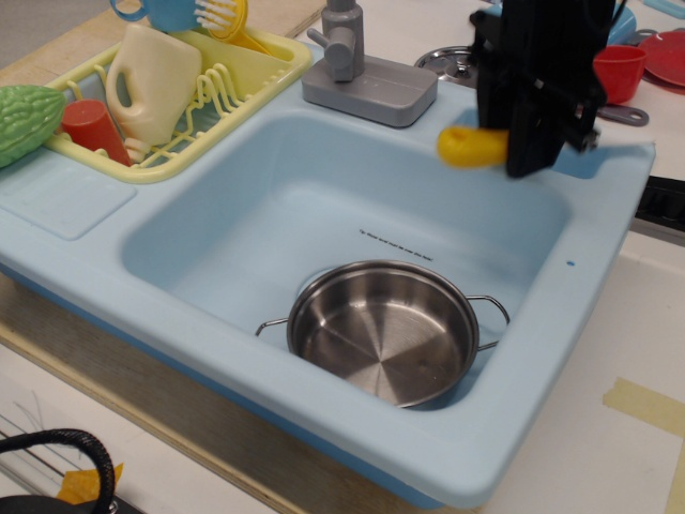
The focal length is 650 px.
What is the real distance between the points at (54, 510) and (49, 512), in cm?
0.2
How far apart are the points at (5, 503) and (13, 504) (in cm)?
0.3
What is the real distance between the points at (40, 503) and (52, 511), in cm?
0.7
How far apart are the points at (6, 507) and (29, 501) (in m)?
0.009
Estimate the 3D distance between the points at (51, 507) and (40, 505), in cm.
0.5
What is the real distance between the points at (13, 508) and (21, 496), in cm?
0.5
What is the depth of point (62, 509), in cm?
26.3
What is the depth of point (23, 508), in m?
0.26
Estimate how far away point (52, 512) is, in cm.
26.2
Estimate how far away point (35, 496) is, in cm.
26.7
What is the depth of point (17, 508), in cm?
26.4
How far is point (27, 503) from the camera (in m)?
0.27
